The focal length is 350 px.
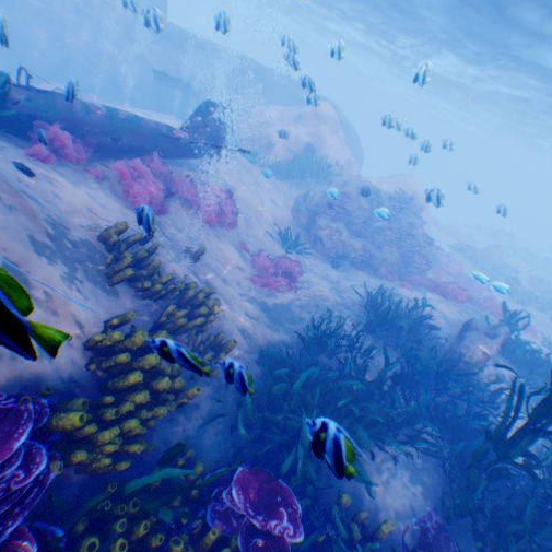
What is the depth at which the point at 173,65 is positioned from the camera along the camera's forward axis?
23356mm

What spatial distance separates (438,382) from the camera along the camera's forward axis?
942cm

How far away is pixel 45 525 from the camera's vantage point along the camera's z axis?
12.1 feet

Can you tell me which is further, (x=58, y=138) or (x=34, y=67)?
(x=34, y=67)

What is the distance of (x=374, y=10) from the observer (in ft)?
75.6

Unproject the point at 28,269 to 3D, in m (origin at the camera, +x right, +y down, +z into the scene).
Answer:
(-3.05, -0.10, 4.48)

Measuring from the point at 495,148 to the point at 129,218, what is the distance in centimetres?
7615

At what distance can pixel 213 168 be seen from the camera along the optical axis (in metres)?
13.9

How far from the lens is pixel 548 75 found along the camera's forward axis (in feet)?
65.6

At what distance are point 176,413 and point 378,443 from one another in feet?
13.7

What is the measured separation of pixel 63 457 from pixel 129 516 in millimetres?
1004

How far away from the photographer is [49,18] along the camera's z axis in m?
20.2

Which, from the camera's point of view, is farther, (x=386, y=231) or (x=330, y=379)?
(x=386, y=231)

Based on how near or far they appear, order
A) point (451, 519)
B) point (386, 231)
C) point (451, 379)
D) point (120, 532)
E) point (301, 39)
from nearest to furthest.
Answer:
point (120, 532) < point (451, 519) < point (451, 379) < point (386, 231) < point (301, 39)

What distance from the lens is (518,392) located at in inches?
225

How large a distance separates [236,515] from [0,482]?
2.78 metres

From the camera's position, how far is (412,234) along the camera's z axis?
1795 centimetres

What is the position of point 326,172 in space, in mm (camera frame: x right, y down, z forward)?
(3080, -6313, 20724)

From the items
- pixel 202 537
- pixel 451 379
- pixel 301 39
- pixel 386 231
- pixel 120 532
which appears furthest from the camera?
pixel 301 39

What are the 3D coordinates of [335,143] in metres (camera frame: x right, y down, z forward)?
(3.91, -8.71, 22.37)

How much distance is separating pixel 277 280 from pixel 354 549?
758cm

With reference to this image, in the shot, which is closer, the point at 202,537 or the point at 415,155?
the point at 202,537

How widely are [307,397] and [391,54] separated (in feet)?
119
